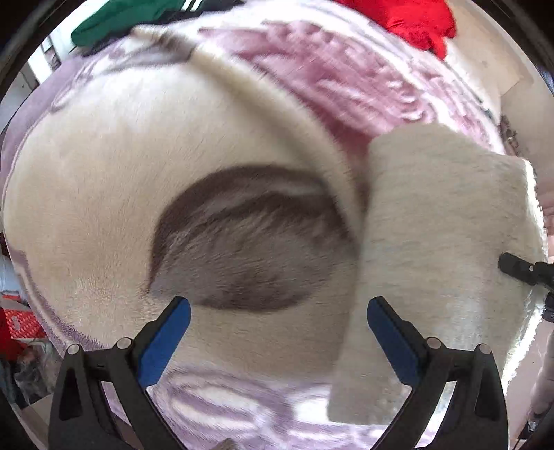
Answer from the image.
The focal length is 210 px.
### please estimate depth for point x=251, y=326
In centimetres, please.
That's 14.7 centimetres.

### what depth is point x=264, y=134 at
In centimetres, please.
Somewhere near 17.8 centimetres.

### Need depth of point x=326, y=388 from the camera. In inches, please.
Its depth is about 5.7 inches.

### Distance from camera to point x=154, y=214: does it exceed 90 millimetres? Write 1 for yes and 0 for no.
1

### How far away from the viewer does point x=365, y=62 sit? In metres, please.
0.266 metres or so.

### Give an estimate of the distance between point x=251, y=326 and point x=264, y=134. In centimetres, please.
~16.3 centimetres

